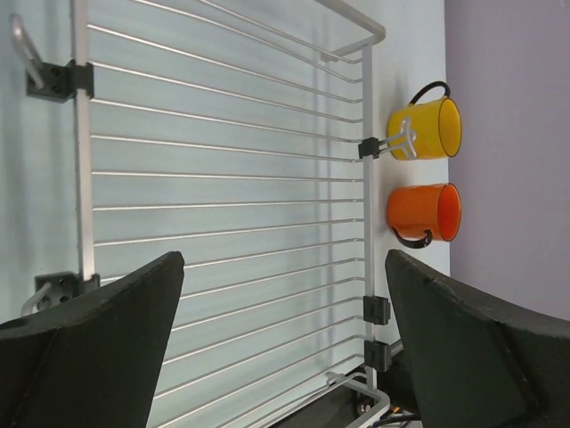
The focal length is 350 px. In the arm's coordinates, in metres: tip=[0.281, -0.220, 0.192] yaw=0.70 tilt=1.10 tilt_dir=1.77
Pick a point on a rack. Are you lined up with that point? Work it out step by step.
Rack: at (223, 125)
Spot straight below the gripper: (130, 241)
Error right in the picture ≈ 0.088 m
Error up in the picture ≈ 0.110 m
Picture right, in the arm's axes = (cos(yaw), sin(yaw)) = (cos(0.70), sin(0.70)) = (0.765, 0.644)
Picture up, in the arm's axes = (-sin(yaw), cos(yaw)) = (-0.644, 0.765)
Move = error right × picture right + error up × picture up = 0.088 × (0.765, 0.644) + 0.110 × (-0.644, 0.765) = (-0.004, 0.141) m
Target = tip + move = (0.281, -0.220) + (-0.004, 0.141) = (0.277, -0.079) m
Distance to move = √((-0.004)² + 0.141²) = 0.141 m
Lined up (within 0.02 m)? 0.141 ≥ 0.02, so no
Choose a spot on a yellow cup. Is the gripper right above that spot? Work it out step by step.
Yellow cup: at (434, 119)
Spot straight below the gripper: (130, 241)
Error right in the picture ≈ 0.387 m
Error up in the picture ≈ 0.159 m
Picture right, in the arm's axes = (cos(yaw), sin(yaw)) = (cos(0.70), sin(0.70)) = (0.765, 0.644)
Picture up, in the arm's axes = (-sin(yaw), cos(yaw)) = (-0.644, 0.765)
Move = error right × picture right + error up × picture up = 0.387 × (0.765, 0.644) + 0.159 × (-0.644, 0.765) = (0.194, 0.371) m
Target = tip + move = (0.281, -0.220) + (0.194, 0.371) = (0.475, 0.151) m
Distance to move = √(0.194² + 0.371²) = 0.419 m
Lined up (within 0.02 m)? 0.419 ≥ 0.02, so no
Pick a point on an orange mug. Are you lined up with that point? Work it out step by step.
Orange mug: at (424, 213)
Spot straight below the gripper: (130, 241)
Error right in the picture ≈ 0.390 m
Error up in the picture ≈ 0.027 m
Picture right, in the arm's axes = (cos(yaw), sin(yaw)) = (cos(0.70), sin(0.70)) = (0.765, 0.644)
Picture up, in the arm's axes = (-sin(yaw), cos(yaw)) = (-0.644, 0.765)
Move = error right × picture right + error up × picture up = 0.390 × (0.765, 0.644) + 0.027 × (-0.644, 0.765) = (0.281, 0.272) m
Target = tip + move = (0.281, -0.220) + (0.281, 0.272) = (0.562, 0.052) m
Distance to move = √(0.281² + 0.272²) = 0.391 m
Lined up (within 0.02 m)? 0.391 ≥ 0.02, so no
